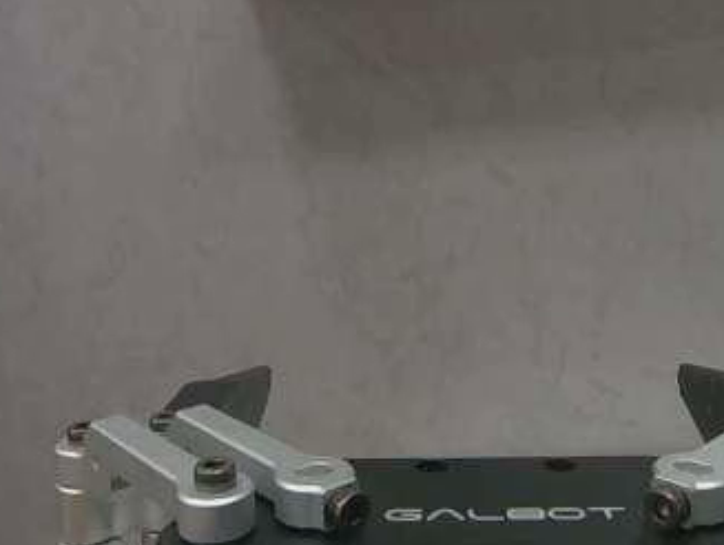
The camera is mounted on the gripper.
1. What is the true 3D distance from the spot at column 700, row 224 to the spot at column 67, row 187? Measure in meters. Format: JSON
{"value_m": 0.456}
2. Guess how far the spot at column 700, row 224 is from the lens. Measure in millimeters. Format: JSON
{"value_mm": 573}
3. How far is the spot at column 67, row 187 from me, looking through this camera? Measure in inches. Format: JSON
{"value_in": 25.9}
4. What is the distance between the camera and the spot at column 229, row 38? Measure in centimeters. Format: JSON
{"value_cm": 60.4}
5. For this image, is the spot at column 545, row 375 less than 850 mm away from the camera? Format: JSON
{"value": true}
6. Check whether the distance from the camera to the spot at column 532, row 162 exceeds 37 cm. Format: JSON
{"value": true}
